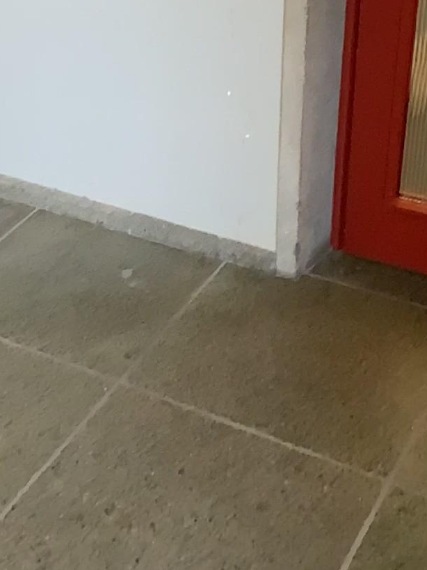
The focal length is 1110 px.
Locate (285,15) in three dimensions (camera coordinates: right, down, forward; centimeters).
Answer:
(19, -69, 281)

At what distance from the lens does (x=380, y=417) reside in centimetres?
280

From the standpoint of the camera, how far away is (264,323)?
311cm

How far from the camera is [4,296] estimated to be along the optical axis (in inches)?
126

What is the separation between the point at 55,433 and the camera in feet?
9.03

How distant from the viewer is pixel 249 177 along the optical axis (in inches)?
126

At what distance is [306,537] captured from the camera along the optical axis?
249cm

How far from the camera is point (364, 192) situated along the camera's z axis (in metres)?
3.24

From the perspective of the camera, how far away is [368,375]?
293 cm

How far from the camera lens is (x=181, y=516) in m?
2.54

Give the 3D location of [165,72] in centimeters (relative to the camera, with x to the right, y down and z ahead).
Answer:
(-14, -61, 315)
